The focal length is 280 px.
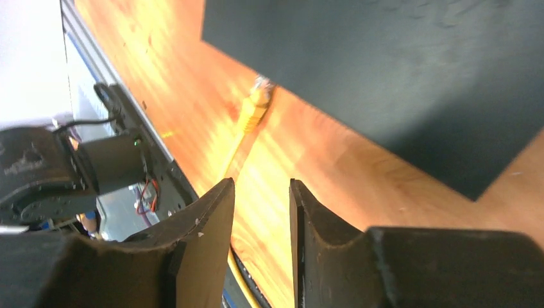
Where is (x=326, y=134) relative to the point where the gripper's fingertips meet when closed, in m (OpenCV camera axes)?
(0.037, -0.028, 0.002)

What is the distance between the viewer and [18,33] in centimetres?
42.9

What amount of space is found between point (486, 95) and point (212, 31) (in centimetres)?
13.2

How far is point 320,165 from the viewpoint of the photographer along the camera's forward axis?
16.0 centimetres

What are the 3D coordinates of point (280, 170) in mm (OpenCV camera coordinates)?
(8, 12, 184)

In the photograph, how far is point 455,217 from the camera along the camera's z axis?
0.116m

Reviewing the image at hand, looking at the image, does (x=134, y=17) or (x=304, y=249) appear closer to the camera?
(x=304, y=249)

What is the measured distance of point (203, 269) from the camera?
84mm

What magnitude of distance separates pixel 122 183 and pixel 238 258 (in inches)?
6.10

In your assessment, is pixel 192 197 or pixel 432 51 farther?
pixel 192 197

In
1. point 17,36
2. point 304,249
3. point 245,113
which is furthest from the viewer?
point 17,36

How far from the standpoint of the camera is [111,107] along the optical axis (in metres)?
0.350

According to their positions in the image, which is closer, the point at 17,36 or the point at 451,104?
the point at 451,104

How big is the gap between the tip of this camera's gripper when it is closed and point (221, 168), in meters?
0.087

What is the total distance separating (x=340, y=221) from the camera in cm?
8.7

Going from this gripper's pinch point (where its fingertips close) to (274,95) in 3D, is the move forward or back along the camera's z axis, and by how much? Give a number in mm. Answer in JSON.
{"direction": "forward", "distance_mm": 21}

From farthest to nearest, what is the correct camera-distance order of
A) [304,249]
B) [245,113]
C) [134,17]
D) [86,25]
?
1. [86,25]
2. [134,17]
3. [245,113]
4. [304,249]

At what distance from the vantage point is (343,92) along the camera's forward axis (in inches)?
4.29

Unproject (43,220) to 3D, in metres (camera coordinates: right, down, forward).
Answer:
(-0.207, 0.062, 0.250)

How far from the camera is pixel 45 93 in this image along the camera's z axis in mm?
518

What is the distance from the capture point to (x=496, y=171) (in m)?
0.081

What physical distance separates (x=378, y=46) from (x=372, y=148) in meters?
0.054

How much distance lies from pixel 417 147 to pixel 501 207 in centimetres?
4.4

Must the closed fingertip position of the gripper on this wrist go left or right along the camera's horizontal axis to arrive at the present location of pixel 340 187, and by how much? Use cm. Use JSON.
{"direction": "right", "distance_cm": 4.6}

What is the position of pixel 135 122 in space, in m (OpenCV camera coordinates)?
(-0.158, -0.035, 0.323)

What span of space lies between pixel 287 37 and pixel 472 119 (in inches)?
3.03
